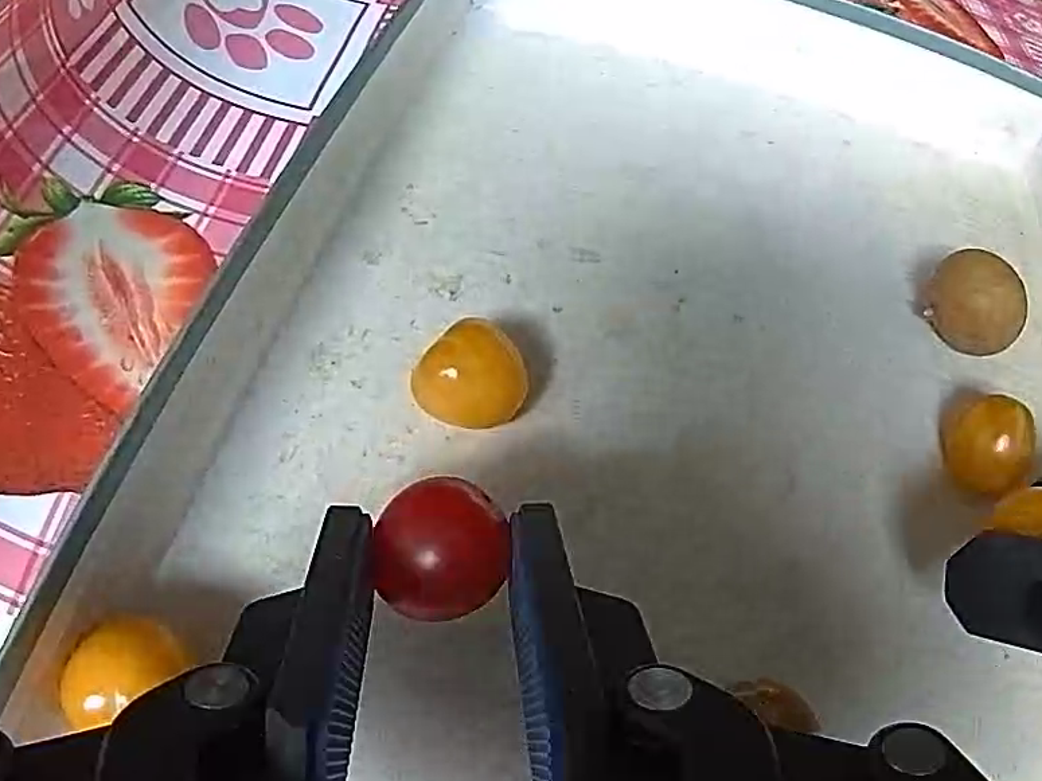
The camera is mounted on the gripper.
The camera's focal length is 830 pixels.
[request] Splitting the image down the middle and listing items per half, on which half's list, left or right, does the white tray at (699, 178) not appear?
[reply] left
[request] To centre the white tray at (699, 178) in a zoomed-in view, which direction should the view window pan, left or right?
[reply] right
